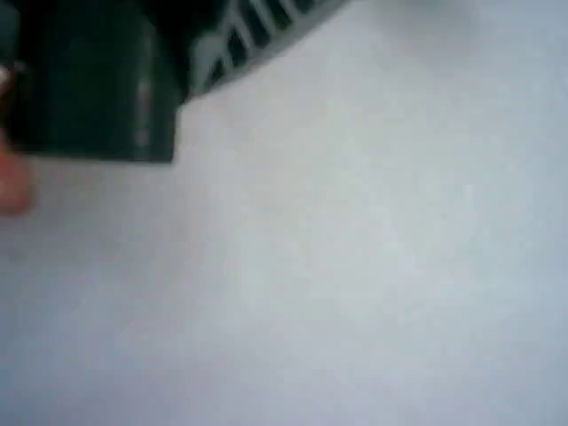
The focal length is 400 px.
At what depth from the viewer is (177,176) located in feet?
0.464

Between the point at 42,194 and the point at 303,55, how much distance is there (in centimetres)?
10.4

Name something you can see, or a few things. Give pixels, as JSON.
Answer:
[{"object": "dark block", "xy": [89, 88]}]

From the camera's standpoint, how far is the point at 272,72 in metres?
0.127

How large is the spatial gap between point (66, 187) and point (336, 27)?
0.352 feet

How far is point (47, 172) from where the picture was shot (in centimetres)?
14.1

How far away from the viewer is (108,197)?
145mm

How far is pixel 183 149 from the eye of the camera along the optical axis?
138mm

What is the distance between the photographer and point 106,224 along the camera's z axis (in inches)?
5.87

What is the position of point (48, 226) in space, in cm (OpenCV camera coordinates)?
(-9.1, 0.5, 14.9)

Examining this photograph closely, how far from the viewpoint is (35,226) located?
0.490 ft

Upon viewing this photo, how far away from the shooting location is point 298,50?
0.125 m

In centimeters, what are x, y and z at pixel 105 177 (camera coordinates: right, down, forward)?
(-6.7, -1.2, 14.2)
